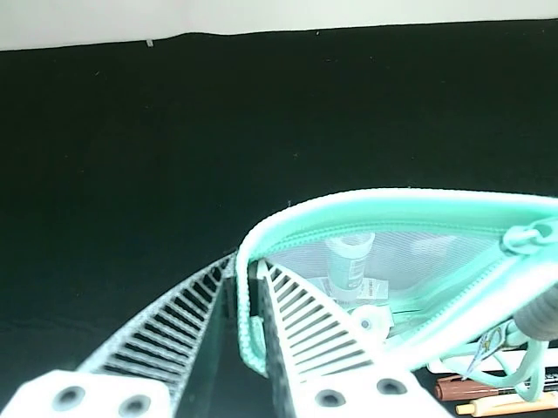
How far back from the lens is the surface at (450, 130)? 31 centimeters
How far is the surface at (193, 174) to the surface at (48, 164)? 11 centimeters
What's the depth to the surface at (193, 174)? 30 centimeters
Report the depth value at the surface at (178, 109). 31 centimeters
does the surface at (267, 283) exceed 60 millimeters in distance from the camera yes
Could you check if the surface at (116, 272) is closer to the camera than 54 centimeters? yes
